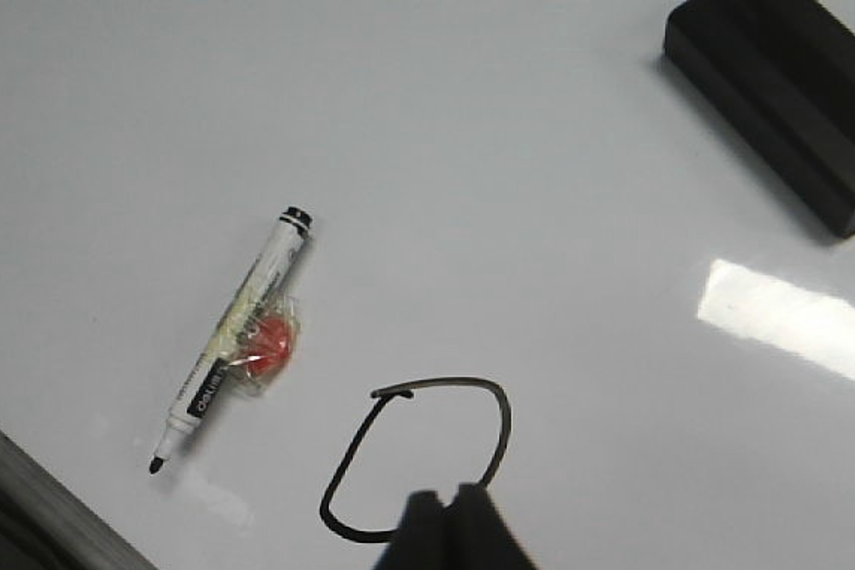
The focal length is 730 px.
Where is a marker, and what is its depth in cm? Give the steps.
Pixel: (269, 270)
Endpoints: (151, 473), (303, 212)
Apparent size = sqrt((303 - 151)**2 + (473 - 212)**2) = 302 px
True size ~ 14.1 cm
Distance from the camera = focal length * true size / apparent size = 730 * 14.1 / 302 = 34.1 cm
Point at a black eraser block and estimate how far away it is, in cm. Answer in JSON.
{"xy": [830, 115], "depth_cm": 31.2}
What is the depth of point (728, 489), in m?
0.297
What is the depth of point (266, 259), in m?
0.350
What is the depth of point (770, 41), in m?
0.325
